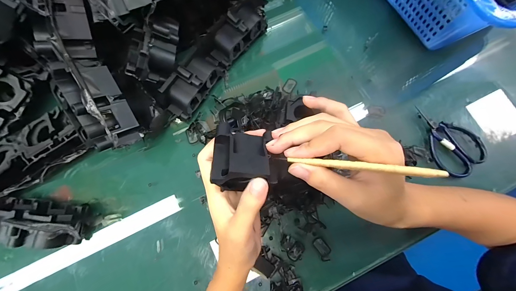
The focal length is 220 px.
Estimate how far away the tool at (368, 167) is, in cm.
15.3
